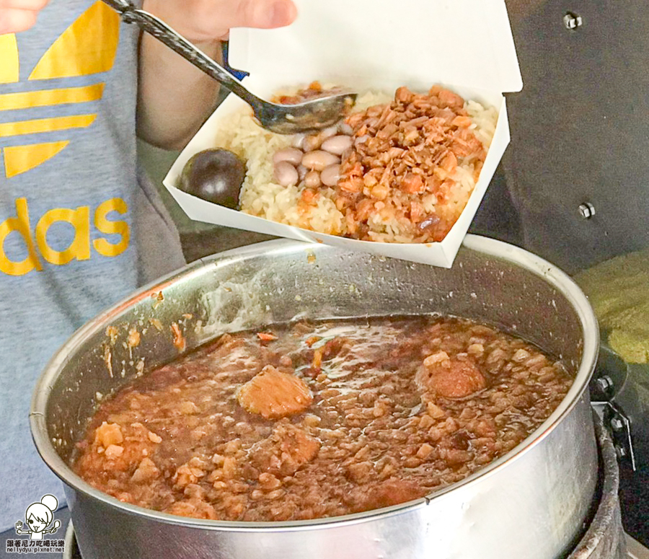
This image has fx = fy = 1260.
> Report the point-to-point distance between the braised minced pork stew at [319, 417] and point [535, 325]. Reply in plain English.
My estimate is 14.7 cm.
> Does point [535, 325] fall at a range of less than 140 cm from the camera?
Yes
> Compare the depth of the braised minced pork stew at [319, 417] and point [70, 161]. Which is farther? Reply in plain English.
Point [70, 161], by depth.
> Compare the depth of point [201, 24] and point [262, 449]; which is closer to the camera? Reply in plain English.
Closer: point [262, 449]
> Let me know the depth of the boiled peanut at [319, 160]. Reply in plain English.
Somewhere near 76.1 cm.
